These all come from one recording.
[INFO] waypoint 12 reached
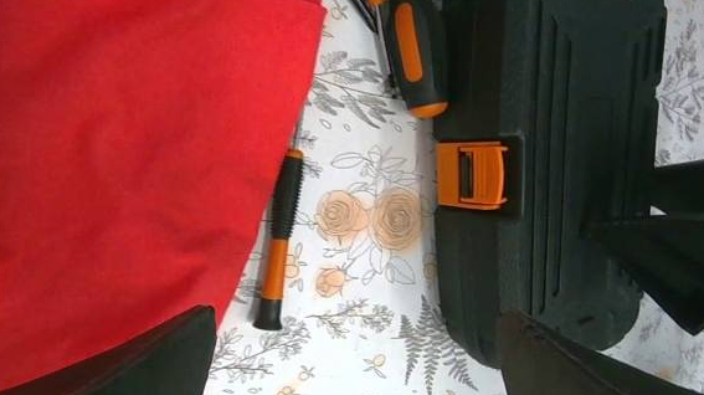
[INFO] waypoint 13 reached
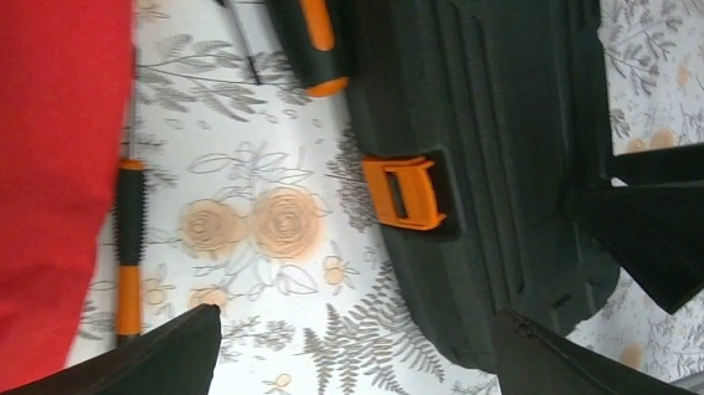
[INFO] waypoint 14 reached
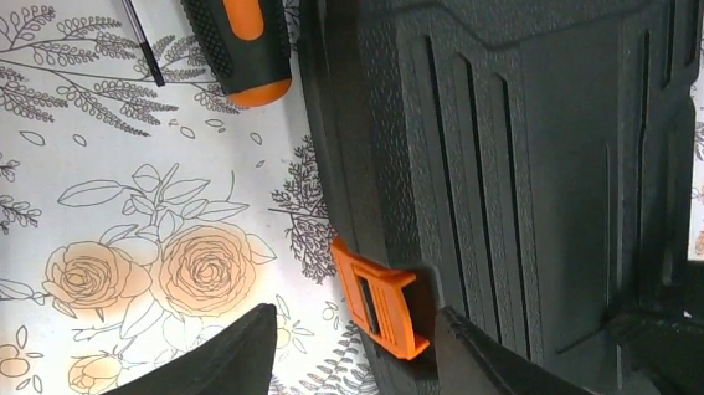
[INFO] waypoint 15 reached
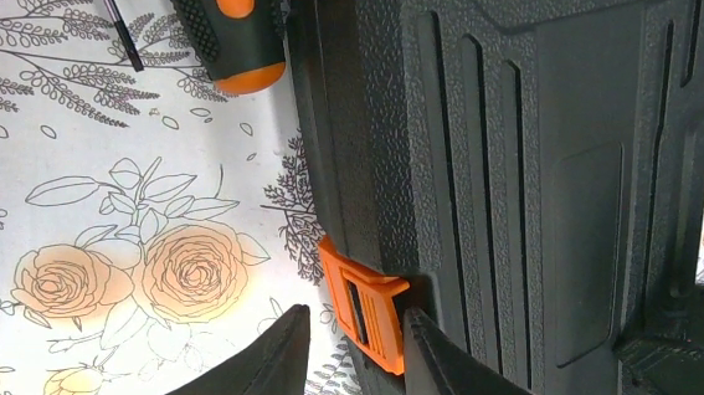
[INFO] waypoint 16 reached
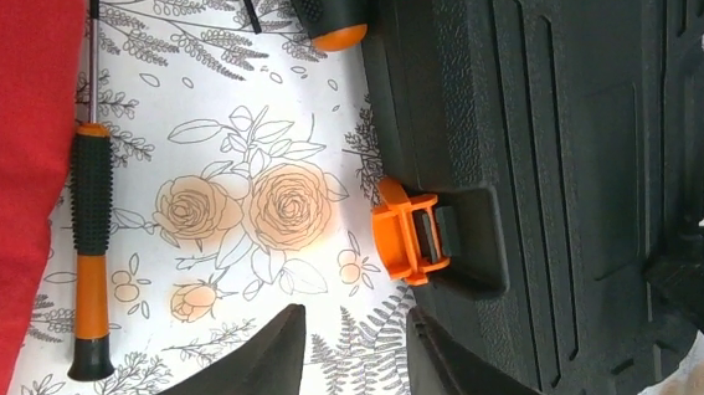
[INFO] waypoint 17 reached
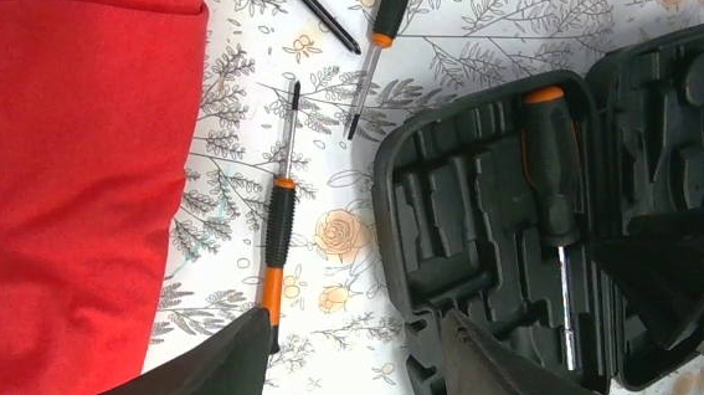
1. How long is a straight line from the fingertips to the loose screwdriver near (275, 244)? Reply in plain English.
It measures 111 millimetres.
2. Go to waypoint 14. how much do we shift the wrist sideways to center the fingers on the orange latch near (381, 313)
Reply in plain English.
Estimate: 9 millimetres to the right.
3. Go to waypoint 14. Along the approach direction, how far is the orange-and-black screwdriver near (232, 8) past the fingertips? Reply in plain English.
66 millimetres ahead.
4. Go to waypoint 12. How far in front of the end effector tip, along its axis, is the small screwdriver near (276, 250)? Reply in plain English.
I'd say 81 millimetres.
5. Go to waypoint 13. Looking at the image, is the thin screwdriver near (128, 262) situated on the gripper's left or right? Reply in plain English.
That's left.
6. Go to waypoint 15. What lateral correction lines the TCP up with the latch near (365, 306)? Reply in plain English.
For the latch near (365, 306): 4 millimetres to the right.
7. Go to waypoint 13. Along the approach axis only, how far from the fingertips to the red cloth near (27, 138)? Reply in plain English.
Around 63 millimetres forward.
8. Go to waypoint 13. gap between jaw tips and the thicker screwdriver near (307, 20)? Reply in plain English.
Approximately 143 millimetres.
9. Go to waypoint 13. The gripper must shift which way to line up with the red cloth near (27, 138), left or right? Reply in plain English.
Confirmed: left.
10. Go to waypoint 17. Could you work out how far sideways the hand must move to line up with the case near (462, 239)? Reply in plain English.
That's 60 millimetres to the right.
